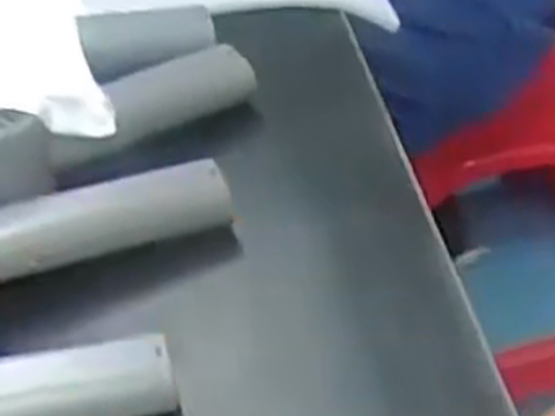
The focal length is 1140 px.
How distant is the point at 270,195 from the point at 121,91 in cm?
8.2

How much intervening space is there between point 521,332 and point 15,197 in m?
1.125

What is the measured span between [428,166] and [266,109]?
43.2 centimetres

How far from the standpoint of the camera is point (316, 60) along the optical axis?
570 mm

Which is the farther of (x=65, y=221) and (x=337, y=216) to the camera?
(x=337, y=216)

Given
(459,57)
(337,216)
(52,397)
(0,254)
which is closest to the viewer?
(52,397)

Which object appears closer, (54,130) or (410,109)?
(54,130)

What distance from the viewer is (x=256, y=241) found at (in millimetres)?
514

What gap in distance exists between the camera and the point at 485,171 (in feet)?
3.396

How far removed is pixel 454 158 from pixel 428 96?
0.364ft

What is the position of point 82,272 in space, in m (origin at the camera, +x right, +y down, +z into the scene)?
(-0.081, 0.027, 0.487)

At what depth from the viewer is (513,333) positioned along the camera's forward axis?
152.4 cm

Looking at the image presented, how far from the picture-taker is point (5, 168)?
0.491 metres

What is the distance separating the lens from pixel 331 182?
546 millimetres

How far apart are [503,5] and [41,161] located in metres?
0.443

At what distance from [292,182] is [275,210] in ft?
0.060

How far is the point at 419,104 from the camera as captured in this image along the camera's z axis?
0.888 metres

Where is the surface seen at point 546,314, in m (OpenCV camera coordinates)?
(0.366, 0.145, 1.528)

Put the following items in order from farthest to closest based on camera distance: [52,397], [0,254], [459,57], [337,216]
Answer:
[459,57] > [337,216] > [0,254] > [52,397]

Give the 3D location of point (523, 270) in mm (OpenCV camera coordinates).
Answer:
(321, 81, 1469)

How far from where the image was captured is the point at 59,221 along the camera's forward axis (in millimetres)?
480

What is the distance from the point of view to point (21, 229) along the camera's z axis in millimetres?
473

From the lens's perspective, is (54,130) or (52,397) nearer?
(52,397)
